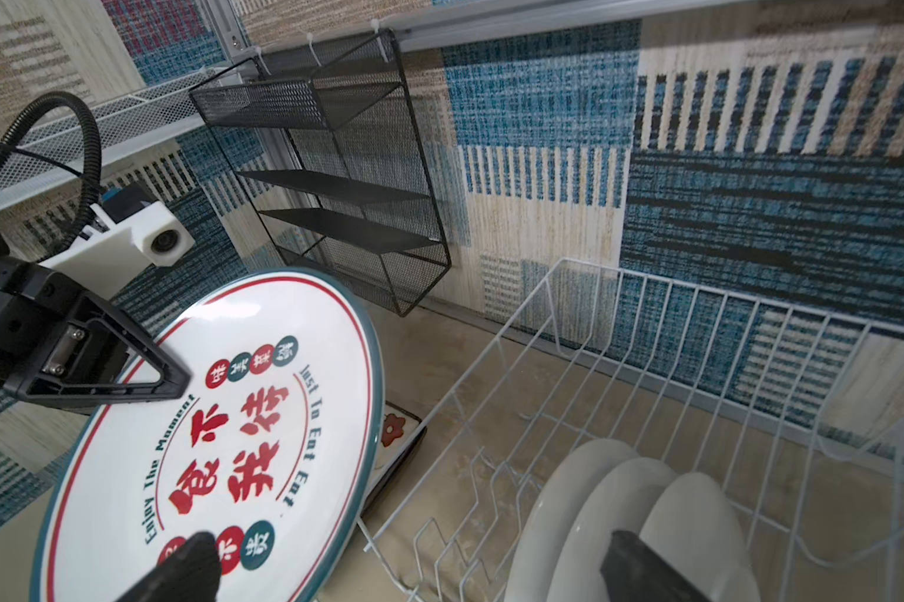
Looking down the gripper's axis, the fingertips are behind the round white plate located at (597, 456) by 14.0 cm.
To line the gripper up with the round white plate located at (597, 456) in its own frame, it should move 12.1 cm right and 9.7 cm down.
